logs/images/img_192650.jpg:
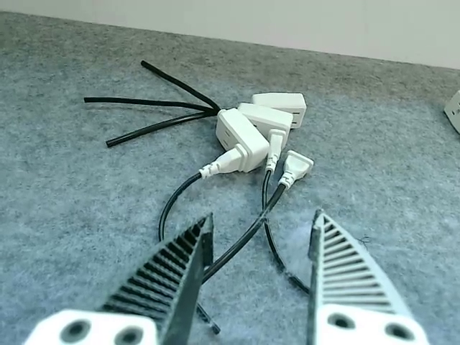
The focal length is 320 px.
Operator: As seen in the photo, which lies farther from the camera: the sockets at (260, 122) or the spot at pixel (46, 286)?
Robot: That's the sockets at (260, 122).
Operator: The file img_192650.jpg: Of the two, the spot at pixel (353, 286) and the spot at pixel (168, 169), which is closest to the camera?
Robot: The spot at pixel (353, 286) is nearer.
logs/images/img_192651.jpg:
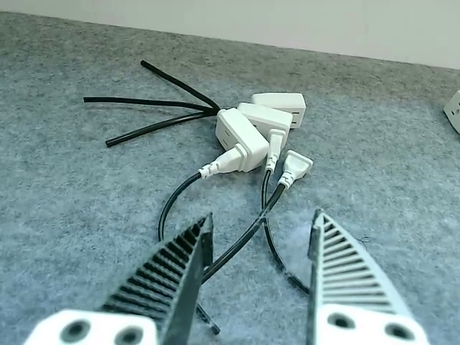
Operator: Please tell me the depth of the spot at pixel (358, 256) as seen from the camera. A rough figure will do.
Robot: The spot at pixel (358, 256) sits about 10 centimetres away.
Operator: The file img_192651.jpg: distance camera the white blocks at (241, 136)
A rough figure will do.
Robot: Roughly 25 centimetres.
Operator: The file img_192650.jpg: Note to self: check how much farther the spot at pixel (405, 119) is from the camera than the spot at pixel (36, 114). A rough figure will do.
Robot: Roughly 8 centimetres farther from the camera.
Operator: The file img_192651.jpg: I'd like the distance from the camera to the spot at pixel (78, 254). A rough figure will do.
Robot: Around 19 centimetres.
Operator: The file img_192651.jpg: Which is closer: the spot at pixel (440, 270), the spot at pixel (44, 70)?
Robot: Pretty sure it's the spot at pixel (440, 270).
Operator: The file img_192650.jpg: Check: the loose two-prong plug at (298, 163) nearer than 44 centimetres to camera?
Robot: yep
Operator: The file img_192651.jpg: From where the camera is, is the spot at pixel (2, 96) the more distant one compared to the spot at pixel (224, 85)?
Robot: nope
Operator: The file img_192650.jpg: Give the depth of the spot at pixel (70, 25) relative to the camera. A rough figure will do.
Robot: That's 37 centimetres.
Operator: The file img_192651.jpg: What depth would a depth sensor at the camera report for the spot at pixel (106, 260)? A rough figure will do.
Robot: The camera is 19 centimetres from the spot at pixel (106, 260).
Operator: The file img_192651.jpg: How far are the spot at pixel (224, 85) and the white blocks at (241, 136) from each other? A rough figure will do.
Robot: Looks like 12 centimetres.
